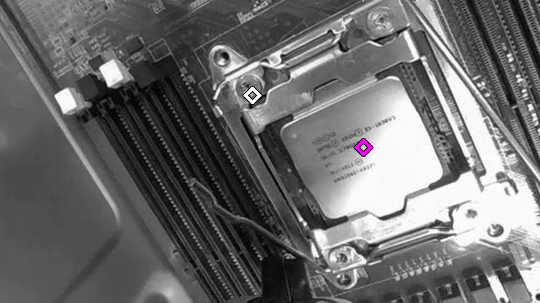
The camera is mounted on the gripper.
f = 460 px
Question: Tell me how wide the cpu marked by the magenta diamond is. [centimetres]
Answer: 4.3 centimeters.

